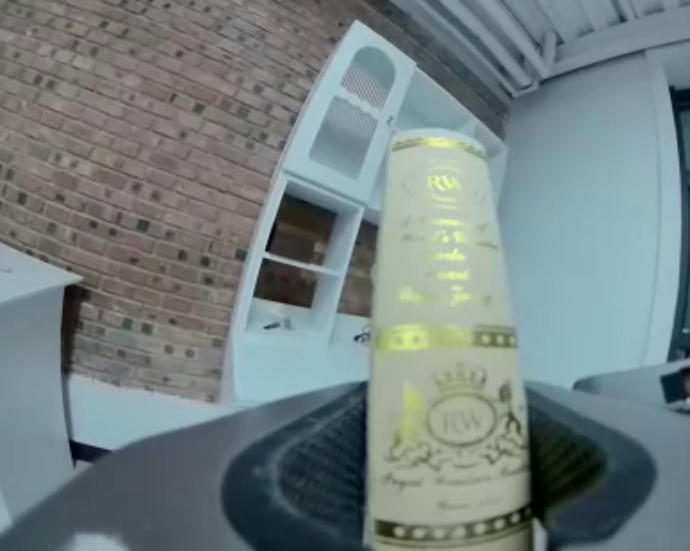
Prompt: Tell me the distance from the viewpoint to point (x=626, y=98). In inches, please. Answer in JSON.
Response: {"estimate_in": 30.3}

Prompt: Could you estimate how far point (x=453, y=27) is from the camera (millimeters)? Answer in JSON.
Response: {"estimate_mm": 1106}

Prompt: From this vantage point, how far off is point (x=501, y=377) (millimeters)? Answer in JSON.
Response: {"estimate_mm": 74}

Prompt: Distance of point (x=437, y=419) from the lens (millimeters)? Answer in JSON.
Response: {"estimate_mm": 75}

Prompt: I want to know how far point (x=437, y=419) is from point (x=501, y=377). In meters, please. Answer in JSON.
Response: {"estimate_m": 0.025}

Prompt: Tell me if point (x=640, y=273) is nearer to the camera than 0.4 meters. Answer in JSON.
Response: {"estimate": false}

